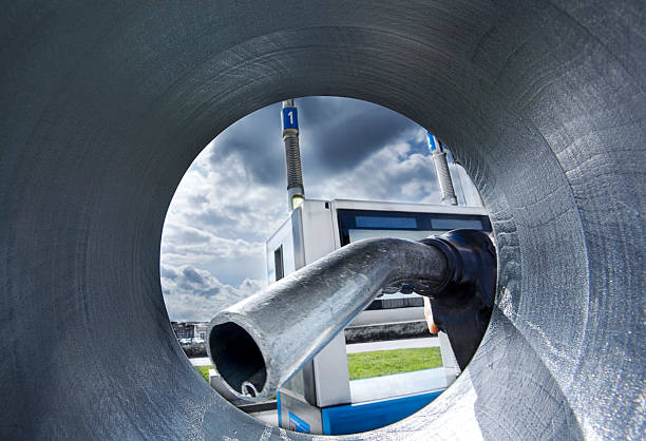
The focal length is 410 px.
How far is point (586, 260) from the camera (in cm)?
18.2
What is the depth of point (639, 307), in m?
0.17
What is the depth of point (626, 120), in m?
0.17
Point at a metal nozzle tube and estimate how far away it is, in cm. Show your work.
Location: (312, 310)
Endpoints: (215, 367), (426, 245)
Apparent size = sqrt((426 - 215)^2 + (367 - 245)^2) = 244 px
True size: about 10.0 cm
Distance from the camera = focal length * true size / apparent size = 410 * 10.0 / 244 = 16.8 cm
